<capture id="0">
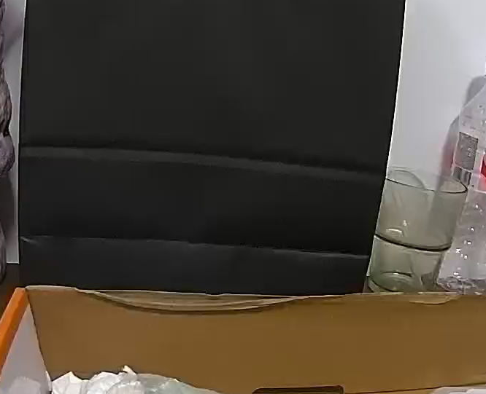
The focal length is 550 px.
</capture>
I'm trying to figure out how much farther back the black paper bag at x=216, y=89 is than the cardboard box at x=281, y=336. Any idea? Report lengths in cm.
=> about 5.3 cm
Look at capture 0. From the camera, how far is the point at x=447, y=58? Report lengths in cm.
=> about 48.0 cm
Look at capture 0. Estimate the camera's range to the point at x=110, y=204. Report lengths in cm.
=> about 36.4 cm
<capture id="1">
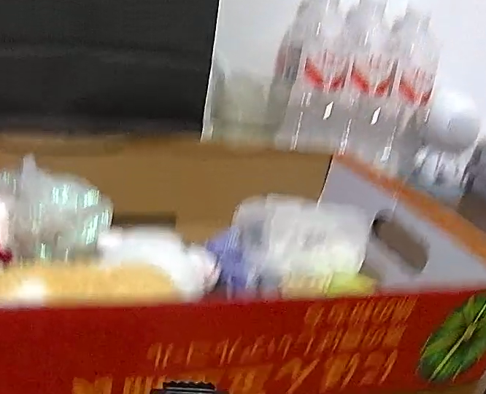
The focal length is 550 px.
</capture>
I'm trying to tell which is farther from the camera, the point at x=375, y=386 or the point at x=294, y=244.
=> the point at x=294, y=244
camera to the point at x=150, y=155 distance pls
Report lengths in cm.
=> about 40.2 cm
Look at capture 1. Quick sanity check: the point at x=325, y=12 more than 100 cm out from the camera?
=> nope
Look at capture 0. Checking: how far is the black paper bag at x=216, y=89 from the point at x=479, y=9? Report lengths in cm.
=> about 29.2 cm
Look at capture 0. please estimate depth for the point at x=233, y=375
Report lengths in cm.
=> about 30.4 cm
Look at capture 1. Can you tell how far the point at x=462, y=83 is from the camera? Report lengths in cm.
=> about 71.1 cm
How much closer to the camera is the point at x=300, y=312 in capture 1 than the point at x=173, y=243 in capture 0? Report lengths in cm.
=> 16.5 cm
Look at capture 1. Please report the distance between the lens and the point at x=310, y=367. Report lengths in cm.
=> about 22.8 cm
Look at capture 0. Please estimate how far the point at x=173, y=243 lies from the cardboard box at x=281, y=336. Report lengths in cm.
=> about 11.3 cm
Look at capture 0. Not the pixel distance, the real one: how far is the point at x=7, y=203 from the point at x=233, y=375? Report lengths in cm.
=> about 25.4 cm
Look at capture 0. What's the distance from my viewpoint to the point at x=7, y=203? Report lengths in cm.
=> about 43.4 cm
